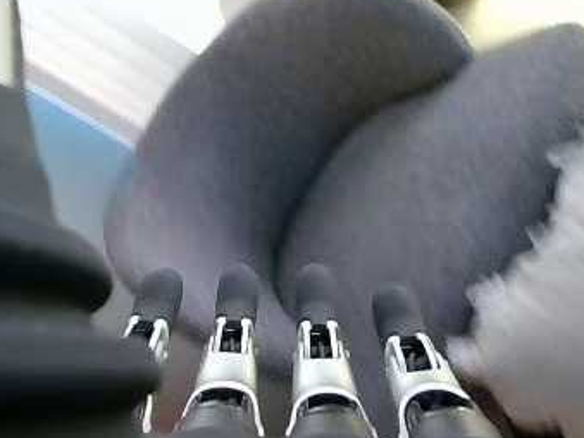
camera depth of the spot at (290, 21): 101.6 cm
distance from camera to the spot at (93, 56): 202.9 cm
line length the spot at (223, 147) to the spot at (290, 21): 28.8 cm
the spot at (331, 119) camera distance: 111.8 cm
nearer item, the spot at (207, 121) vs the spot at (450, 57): the spot at (450, 57)
